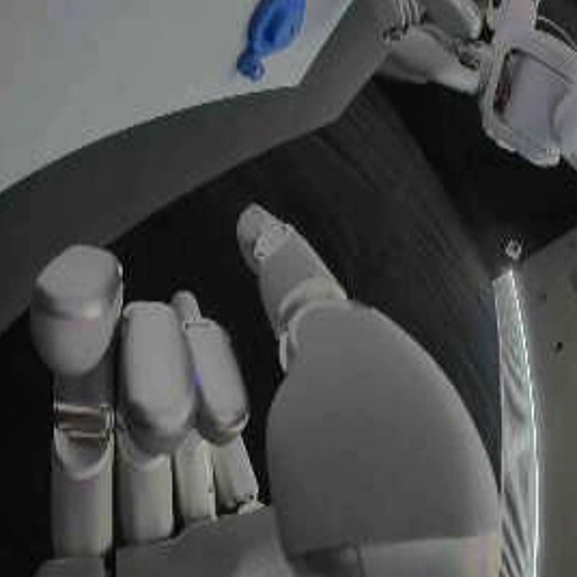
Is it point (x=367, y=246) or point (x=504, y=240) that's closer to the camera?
Point (x=367, y=246) is in front.

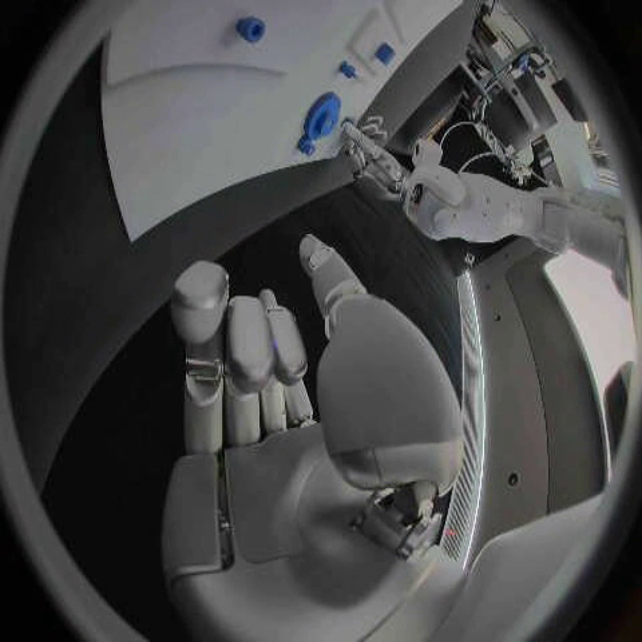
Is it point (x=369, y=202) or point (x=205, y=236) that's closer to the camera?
Point (x=205, y=236) is in front.

